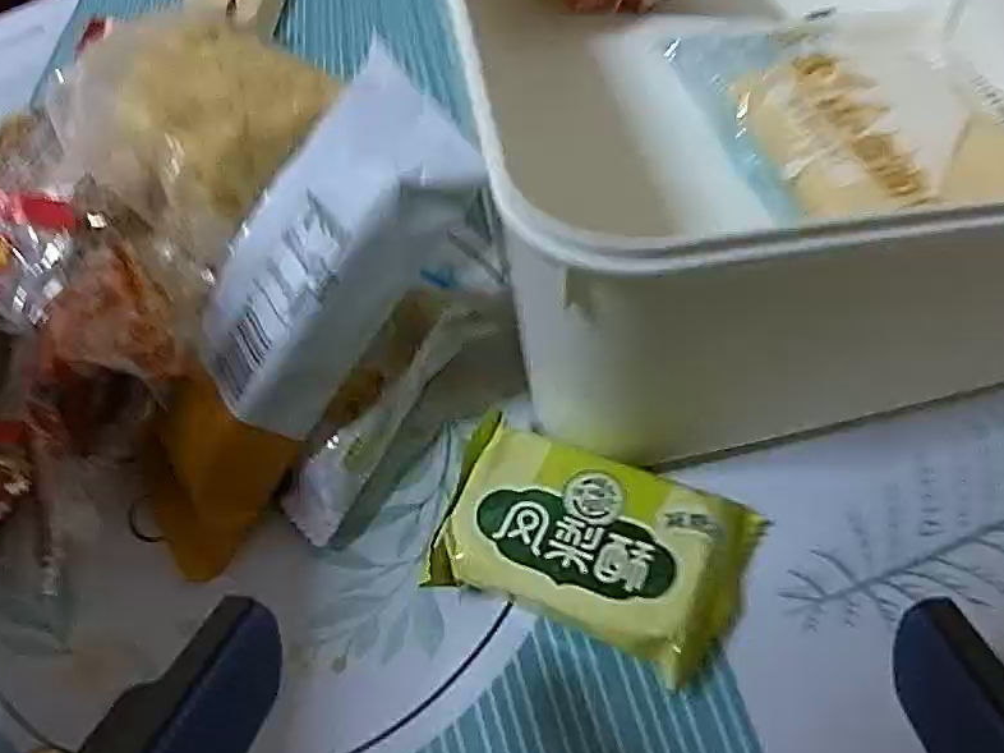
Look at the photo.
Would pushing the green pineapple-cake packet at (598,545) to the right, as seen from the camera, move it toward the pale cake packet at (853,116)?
Yes.
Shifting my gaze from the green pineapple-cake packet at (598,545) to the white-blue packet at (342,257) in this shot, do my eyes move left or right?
Left.
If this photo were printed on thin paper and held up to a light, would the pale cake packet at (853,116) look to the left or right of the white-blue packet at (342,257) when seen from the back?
Left.
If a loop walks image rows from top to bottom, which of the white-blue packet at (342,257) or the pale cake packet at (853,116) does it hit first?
The pale cake packet.
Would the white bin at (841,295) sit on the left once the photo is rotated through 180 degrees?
Yes.
